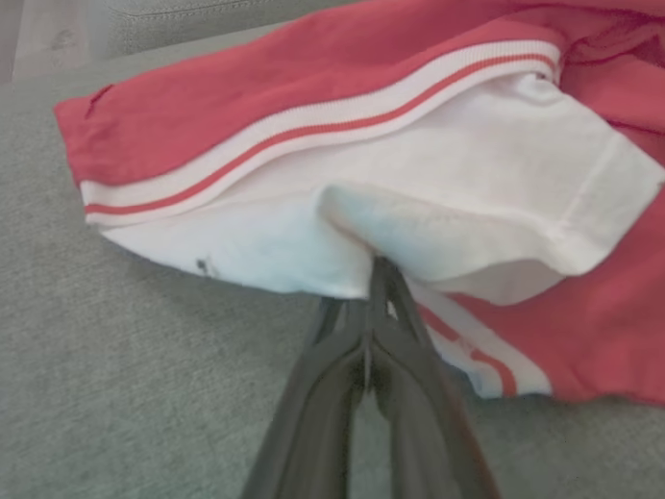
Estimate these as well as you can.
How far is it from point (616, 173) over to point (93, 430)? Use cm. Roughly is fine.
14
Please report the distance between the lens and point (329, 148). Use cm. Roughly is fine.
15
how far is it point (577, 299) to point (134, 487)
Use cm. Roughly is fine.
11
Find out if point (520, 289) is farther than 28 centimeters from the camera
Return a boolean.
False
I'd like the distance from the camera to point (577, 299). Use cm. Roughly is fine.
12
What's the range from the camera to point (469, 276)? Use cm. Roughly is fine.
10
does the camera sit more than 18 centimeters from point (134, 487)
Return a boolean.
False
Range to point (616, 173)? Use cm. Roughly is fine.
11
